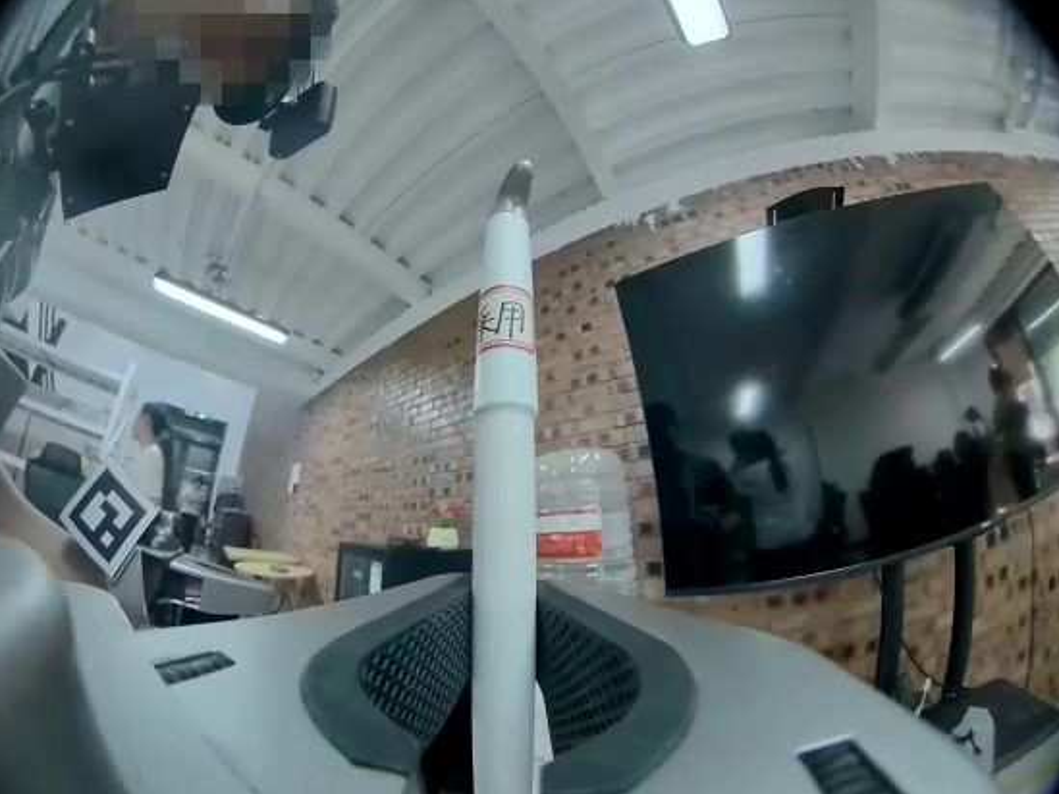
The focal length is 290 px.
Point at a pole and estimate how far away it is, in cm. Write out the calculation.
Pixel: (502, 436)
Edge pixels: (473, 520), (535, 520)
Size in pixels = 535 - 473 = 62 px
True size: about 2.1 cm
Distance = focal length * true size / size in pixels = 290 * 2.1 / 62 = 9.8 cm
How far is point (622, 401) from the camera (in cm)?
105.7
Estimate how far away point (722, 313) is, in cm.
54.0
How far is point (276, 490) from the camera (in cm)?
308.3
